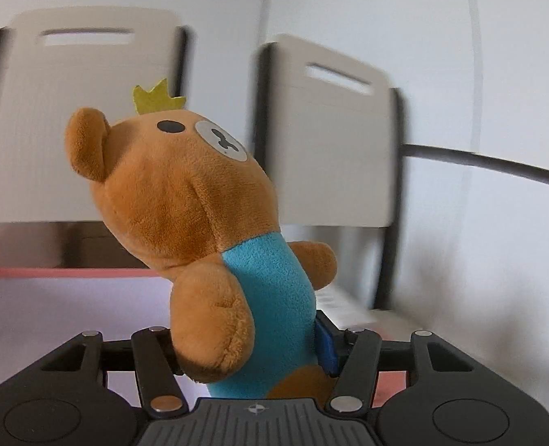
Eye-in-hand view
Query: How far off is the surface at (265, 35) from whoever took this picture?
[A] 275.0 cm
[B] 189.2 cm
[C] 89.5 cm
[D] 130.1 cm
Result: D
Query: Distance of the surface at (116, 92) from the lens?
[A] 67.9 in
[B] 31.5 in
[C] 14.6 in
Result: C
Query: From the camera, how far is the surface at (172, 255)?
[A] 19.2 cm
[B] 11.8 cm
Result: B
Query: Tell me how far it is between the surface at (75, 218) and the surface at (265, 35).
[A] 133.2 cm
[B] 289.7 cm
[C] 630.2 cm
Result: A
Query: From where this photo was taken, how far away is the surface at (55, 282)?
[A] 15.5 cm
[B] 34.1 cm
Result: B
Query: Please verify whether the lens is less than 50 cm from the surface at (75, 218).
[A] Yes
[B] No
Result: A
